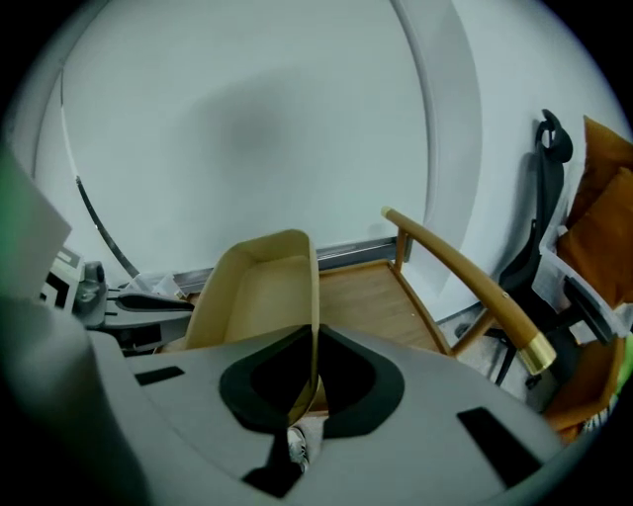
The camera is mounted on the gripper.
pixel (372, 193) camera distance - 42.8 centimetres
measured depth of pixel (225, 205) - 43.7 centimetres
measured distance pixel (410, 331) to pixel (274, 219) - 46.6 centimetres
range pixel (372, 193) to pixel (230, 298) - 45.5 centimetres
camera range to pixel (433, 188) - 39.8 centimetres
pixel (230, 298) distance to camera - 15.5 centimetres
